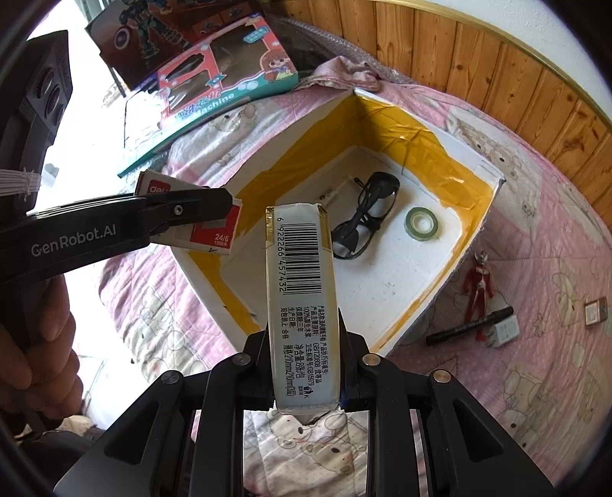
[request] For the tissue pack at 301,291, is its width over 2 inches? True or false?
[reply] False.
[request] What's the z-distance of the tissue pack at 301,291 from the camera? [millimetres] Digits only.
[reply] 78
